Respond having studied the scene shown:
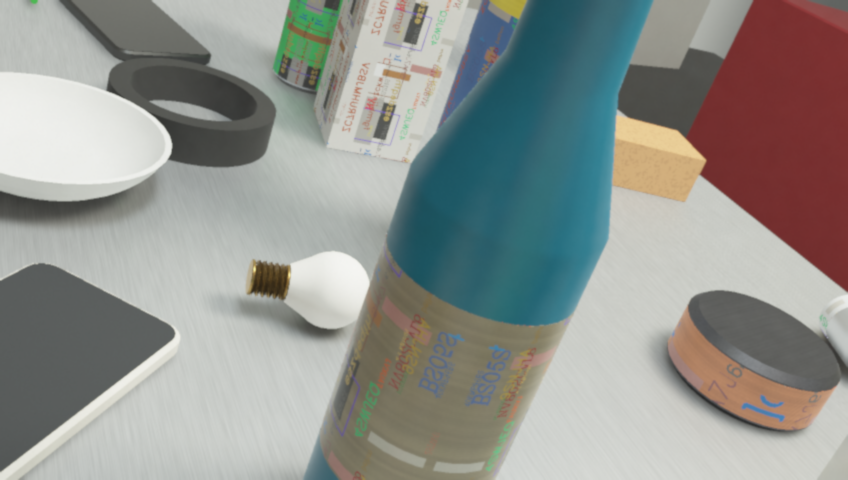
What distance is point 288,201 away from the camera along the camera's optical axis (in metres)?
0.52

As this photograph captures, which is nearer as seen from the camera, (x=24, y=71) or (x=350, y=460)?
(x=350, y=460)

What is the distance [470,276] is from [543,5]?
2.80 inches

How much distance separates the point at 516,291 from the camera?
0.789 ft

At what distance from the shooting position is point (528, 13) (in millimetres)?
231

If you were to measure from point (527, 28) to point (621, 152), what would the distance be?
48.3cm

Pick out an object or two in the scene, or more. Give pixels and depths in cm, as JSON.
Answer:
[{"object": "bulb", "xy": [313, 287], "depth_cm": 40.2}]

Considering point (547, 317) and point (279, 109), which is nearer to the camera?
point (547, 317)

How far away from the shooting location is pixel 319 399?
0.38 m

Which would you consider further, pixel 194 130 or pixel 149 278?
pixel 194 130

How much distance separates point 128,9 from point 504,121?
1.751ft

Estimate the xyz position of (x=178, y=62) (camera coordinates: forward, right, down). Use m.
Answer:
(0.583, -0.157, -0.113)

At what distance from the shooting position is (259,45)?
2.412 feet

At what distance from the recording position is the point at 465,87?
439mm

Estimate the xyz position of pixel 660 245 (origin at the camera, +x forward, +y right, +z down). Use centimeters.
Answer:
(63.7, 16.5, 0.4)

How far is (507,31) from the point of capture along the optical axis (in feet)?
1.36

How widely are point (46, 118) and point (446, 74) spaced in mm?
412

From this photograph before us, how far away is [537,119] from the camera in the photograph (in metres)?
0.23
